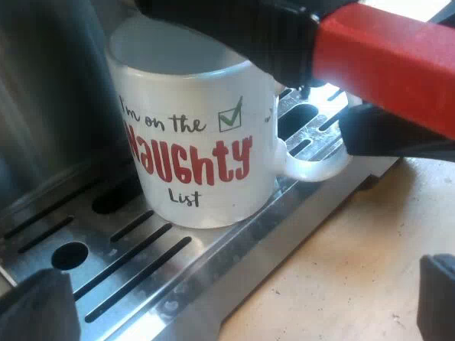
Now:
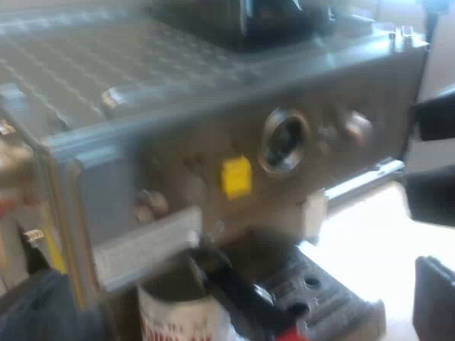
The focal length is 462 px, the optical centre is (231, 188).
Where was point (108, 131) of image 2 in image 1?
out of view
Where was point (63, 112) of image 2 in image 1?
out of view
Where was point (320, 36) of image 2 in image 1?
out of view
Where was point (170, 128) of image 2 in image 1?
out of view
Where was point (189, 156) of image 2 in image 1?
out of view
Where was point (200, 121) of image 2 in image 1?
out of view
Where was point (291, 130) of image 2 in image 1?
out of view
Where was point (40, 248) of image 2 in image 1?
out of view
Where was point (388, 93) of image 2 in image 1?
out of view
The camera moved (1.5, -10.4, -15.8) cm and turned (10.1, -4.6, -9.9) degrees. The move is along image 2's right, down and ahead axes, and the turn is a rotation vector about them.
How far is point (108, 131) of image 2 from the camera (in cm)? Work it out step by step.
Match in image 1: out of view, so can't triangulate
Estimated depth ≈ 22.2 cm
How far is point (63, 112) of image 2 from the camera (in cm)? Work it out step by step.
Match in image 1: out of view, so can't triangulate
Estimated depth ≈ 24.0 cm
